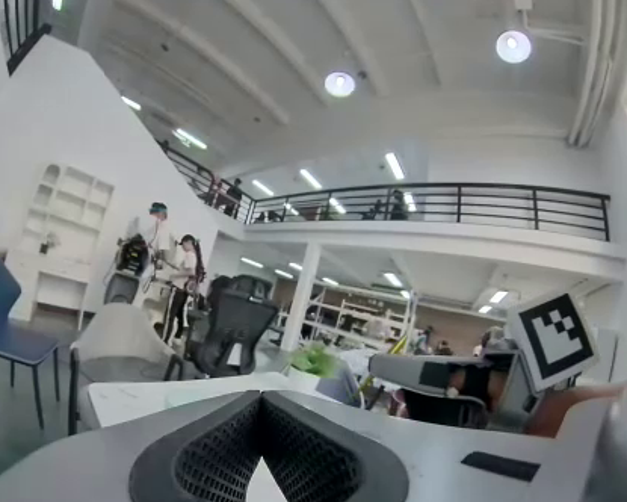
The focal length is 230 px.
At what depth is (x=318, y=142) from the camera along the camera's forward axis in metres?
5.832

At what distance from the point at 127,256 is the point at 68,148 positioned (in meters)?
2.081

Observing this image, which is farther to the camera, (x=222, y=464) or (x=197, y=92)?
(x=197, y=92)

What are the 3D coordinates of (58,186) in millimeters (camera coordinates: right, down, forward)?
(-3469, -1069, 1917)

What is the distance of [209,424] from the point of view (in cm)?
6.5

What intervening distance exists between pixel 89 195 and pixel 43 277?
1.435 metres

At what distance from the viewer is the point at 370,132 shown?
17.714 ft

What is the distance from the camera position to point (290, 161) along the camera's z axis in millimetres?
6019

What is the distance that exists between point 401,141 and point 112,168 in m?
5.828

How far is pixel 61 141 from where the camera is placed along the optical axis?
73.57 inches

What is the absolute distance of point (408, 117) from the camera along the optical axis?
5111 millimetres

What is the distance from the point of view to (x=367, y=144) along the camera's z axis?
17.767ft

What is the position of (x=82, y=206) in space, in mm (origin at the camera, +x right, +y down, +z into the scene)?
(-3335, -793, 2278)

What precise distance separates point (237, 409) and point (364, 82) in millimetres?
6841

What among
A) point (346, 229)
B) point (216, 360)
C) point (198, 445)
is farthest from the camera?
point (346, 229)

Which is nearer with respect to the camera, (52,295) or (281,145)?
(52,295)

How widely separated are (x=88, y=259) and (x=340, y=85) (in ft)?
19.722

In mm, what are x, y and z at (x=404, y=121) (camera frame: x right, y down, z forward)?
(2219, -3011, 5146)

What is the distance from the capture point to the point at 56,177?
6.189 feet

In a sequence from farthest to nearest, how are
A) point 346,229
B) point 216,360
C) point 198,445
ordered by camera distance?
point 346,229 > point 216,360 > point 198,445

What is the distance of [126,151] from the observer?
9.434 ft

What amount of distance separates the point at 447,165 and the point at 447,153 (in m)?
0.283

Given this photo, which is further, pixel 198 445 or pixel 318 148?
pixel 318 148
